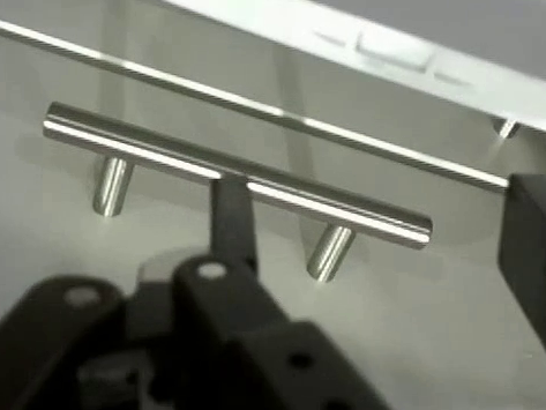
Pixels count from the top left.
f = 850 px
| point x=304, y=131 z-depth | 14 in |
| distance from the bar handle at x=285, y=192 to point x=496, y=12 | 3 in |
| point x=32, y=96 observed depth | 13 in |
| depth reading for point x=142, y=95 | 14 in |
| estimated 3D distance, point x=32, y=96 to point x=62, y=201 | 2 in |
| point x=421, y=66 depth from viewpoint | 8 in |
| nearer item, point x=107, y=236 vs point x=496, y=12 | point x=496, y=12 |
